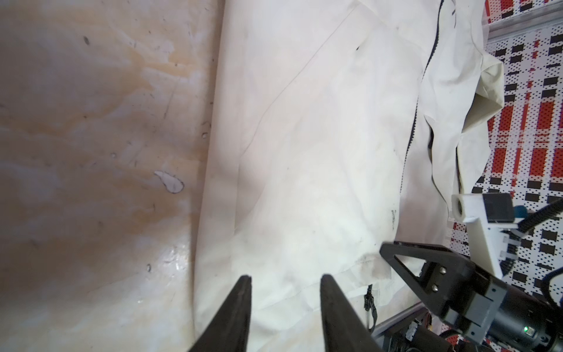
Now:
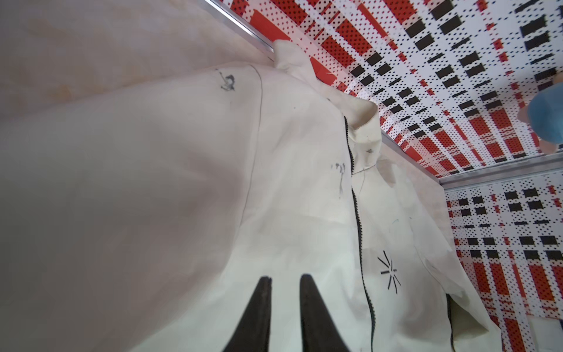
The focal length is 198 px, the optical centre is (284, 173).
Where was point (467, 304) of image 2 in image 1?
[496, 82]
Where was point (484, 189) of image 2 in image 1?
[530, 36]
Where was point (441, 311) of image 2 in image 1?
[475, 78]
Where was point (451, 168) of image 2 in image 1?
[505, 7]
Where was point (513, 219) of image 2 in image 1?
[547, 63]
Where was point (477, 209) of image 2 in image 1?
[512, 58]
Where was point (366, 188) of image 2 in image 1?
out of view
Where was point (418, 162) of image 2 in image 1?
out of view
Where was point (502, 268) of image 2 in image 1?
[513, 109]
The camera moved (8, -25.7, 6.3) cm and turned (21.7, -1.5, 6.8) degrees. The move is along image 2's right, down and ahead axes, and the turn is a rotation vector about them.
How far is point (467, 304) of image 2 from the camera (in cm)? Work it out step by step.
Match in image 1: (496, 82)
Lens distortion: small, but non-square pixels can throw off triangulation
Depth ≈ 32.2 cm
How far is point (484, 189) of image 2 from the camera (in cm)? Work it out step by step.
Match in image 1: (530, 36)
Lens distortion: small, but non-square pixels can throw off triangulation
Depth ≈ 58.1 cm
